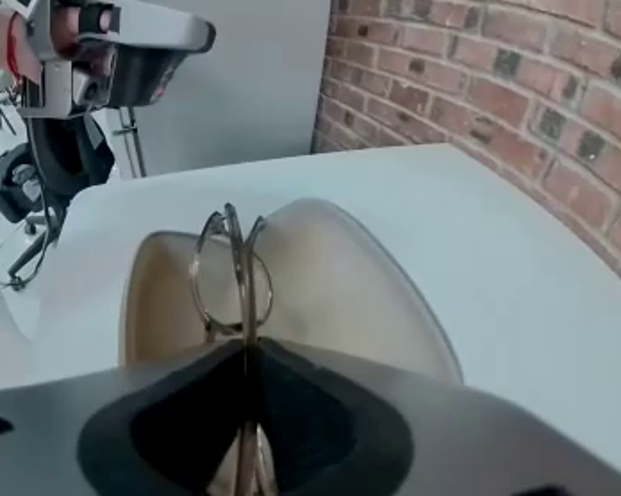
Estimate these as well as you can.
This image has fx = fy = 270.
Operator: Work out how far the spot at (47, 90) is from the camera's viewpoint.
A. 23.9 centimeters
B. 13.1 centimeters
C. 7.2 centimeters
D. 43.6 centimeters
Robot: B. 13.1 centimeters
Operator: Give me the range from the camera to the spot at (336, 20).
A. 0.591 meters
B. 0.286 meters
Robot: A. 0.591 meters
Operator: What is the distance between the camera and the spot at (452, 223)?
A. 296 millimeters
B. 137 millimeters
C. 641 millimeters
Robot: A. 296 millimeters
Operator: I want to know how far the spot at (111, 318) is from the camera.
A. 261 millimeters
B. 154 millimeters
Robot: B. 154 millimeters
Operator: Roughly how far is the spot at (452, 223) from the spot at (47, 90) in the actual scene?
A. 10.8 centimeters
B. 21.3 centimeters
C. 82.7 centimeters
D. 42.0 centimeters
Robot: D. 42.0 centimeters
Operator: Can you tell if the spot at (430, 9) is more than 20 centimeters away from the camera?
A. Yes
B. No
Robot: A. Yes
